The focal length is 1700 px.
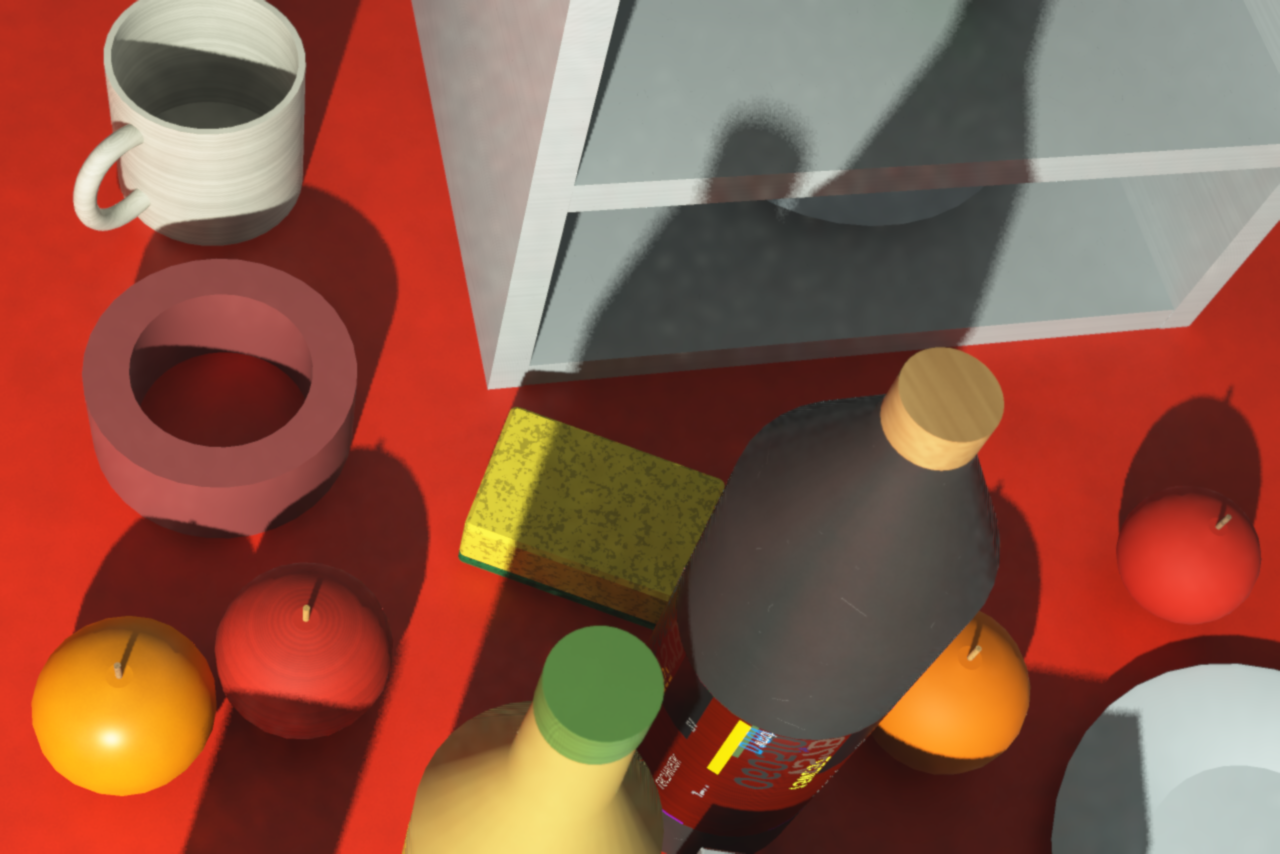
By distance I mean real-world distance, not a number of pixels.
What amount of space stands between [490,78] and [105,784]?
325mm

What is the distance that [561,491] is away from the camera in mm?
739

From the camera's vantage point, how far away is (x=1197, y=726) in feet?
2.52

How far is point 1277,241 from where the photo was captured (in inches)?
36.93

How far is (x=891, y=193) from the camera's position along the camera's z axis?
86.5cm

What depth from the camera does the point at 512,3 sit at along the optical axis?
665 mm

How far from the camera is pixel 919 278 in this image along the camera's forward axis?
0.86 m

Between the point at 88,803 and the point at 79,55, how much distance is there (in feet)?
1.26

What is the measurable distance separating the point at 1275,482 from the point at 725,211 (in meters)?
0.31

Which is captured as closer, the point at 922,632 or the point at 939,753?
the point at 922,632

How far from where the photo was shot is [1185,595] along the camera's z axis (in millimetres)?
764

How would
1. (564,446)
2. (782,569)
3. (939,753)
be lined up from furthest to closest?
(564,446) > (939,753) > (782,569)

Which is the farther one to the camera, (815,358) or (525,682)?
(815,358)

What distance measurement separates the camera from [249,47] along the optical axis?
80.8 cm

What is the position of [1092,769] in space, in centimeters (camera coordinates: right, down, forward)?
(19.8, 15.0, 74.5)

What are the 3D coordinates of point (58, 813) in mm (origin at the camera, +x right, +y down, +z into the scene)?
(-228, 152, 667)

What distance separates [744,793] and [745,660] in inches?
4.04

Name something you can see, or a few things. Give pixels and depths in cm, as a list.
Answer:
- sponge (586,517): 73.5 cm
- mug (200,89): 83.6 cm
